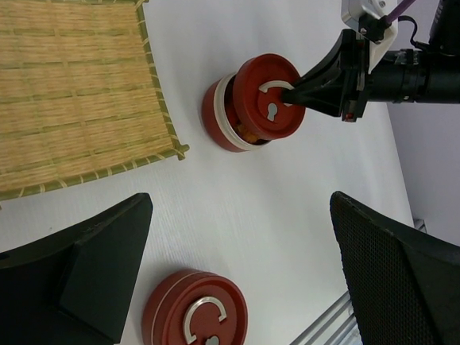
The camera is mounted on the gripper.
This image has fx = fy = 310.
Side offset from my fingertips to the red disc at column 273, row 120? 1.9 inches to the right
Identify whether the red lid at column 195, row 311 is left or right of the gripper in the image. left
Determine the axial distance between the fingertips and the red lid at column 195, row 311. 0.4 inches
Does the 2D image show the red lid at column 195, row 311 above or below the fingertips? below
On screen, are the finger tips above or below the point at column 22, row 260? above
